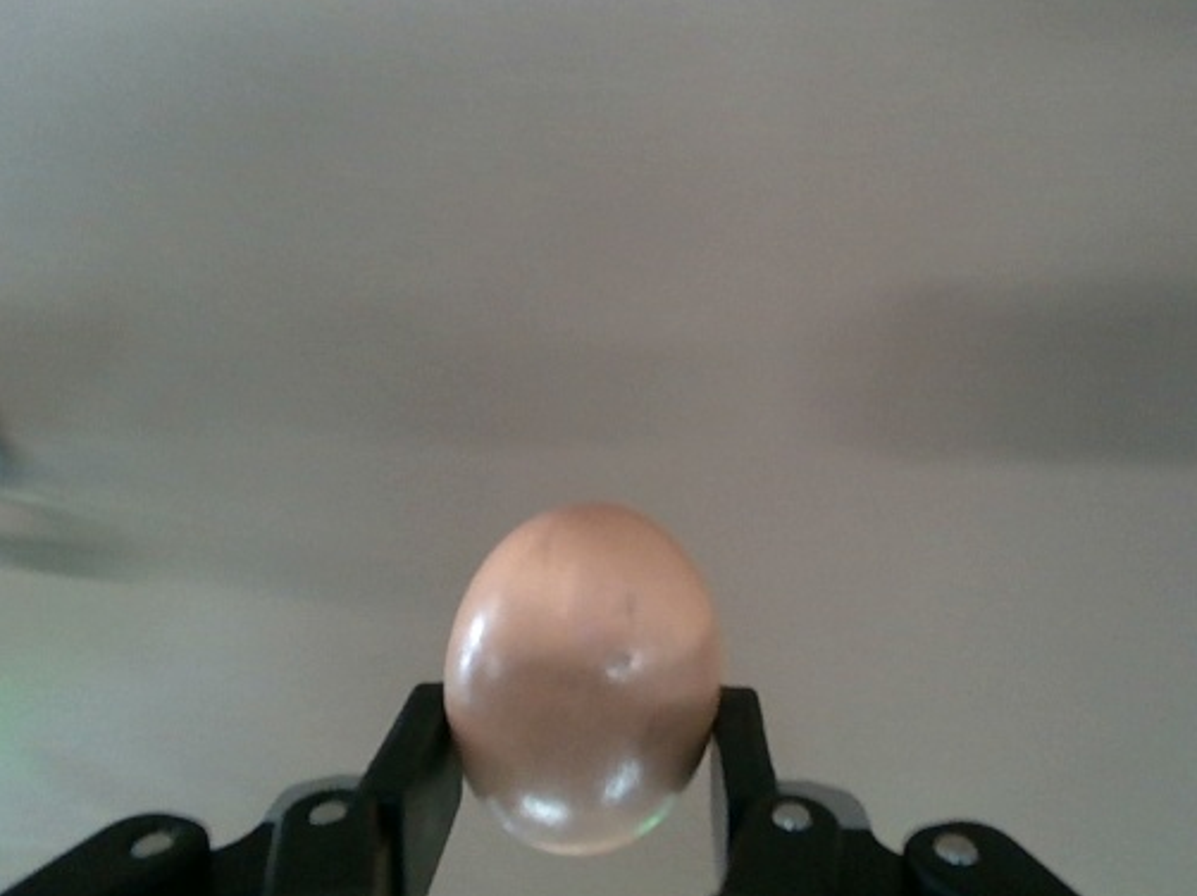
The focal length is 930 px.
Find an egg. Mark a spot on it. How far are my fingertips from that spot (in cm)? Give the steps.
Where the fingertips would meet: at (588, 737), depth ≈ 16.4 cm
Egg: at (583, 673), depth ≈ 14.1 cm
Ahead = object depth - fingertip depth = 14.1 - 16.4 = -2.3 cm
Right of the fingertips ≈ 0.1 cm
Down from the fingertips ≈ -1.8 cm
Distance = √(ahead² + right² + down²) = √((-2.3)² + 0.1² + (-1.8)²) = 2.9 cm
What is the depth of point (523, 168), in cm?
27.1
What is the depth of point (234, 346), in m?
0.346
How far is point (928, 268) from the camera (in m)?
0.252
